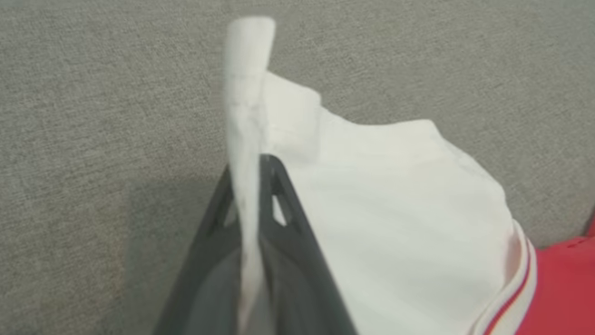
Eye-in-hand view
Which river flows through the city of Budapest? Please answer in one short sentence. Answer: The Danube flows through Budapest.
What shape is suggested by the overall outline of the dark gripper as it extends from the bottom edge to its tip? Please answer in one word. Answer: Triangle
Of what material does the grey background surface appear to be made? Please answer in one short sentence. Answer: The grey surface appears to be made of woven fabric.
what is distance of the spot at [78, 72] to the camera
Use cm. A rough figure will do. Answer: I'd estimate 17 cm.
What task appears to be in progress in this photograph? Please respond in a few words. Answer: Grasping a piece of cloth
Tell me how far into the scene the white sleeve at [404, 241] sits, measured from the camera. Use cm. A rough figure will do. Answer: About 18 cm from the camera.
